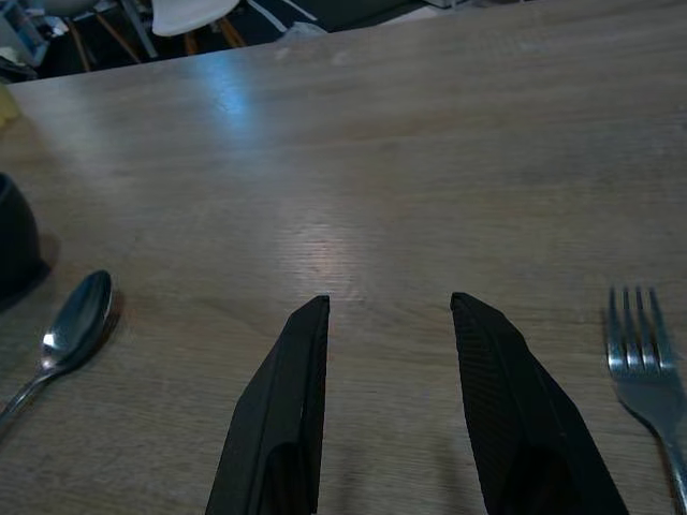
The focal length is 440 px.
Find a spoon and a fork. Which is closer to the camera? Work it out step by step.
Spoon: pixel (70, 342), depth ≈ 24.4 cm
Fork: pixel (642, 365), depth ≈ 18.2 cm
Compare the depths: 18.2 < 24.4
Closer: fork
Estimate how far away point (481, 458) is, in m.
0.08
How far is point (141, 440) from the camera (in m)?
0.21
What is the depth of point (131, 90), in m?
0.56
